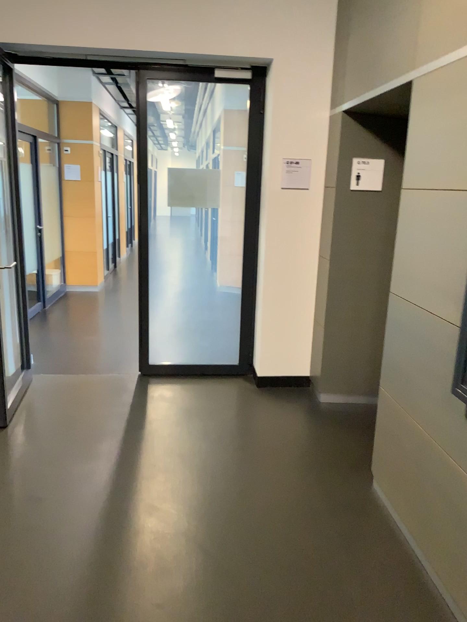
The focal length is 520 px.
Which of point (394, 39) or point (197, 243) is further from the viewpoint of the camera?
point (197, 243)

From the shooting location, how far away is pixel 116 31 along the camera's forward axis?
11.6 feet

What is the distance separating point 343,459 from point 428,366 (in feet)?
3.68

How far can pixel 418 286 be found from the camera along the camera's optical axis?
2258 mm

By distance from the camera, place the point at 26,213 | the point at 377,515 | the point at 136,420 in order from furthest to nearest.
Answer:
the point at 26,213, the point at 136,420, the point at 377,515

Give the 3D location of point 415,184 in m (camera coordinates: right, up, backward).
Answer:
(0.77, 0.50, -2.19)

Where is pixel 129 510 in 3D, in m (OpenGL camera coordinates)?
(-0.51, -1.01, -2.54)

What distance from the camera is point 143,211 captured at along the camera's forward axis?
13.5 feet

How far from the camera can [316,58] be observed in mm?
3674

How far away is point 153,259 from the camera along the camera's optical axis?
13.9ft

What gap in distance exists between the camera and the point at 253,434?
337 cm

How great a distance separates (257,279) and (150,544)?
2.25 metres

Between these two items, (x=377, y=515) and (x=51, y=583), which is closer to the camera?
(x=51, y=583)

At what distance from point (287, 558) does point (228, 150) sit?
292cm

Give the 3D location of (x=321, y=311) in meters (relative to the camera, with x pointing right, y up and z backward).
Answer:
(0.68, -0.05, -3.96)

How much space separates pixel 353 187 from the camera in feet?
11.6

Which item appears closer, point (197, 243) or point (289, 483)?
point (289, 483)

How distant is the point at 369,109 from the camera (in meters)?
3.32

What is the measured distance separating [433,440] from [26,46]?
3.46m

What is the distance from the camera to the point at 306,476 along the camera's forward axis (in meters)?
2.90

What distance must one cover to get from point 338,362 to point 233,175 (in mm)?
1656

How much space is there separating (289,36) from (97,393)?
2931mm

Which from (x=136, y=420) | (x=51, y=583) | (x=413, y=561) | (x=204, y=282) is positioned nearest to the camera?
(x=51, y=583)
